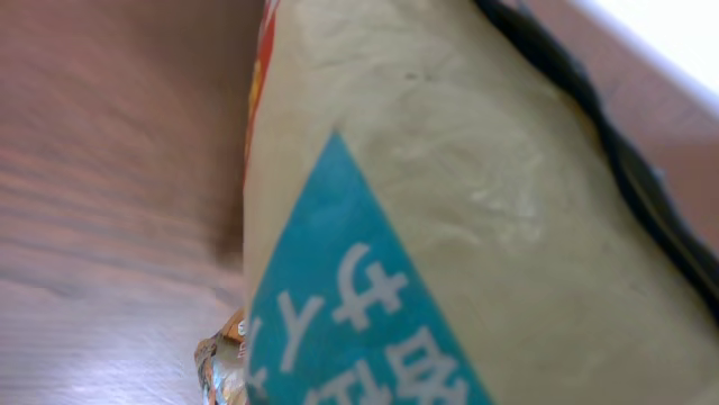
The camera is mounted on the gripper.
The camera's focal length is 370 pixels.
Comparing how far point (243, 19) and point (71, 178) are from the camera, the farther is point (243, 19).
A string stretched from point (32, 149) to point (60, 360) would measure 0.114 m.
The estimated depth of point (60, 360) from the camera is 0.196 m.
Point (32, 149) lies at roughly 0.186 m from the camera.
From the lens, point (29, 180) is about 0.186 m away.
Along the camera's viewing axis, point (220, 161) is 0.230 m out.
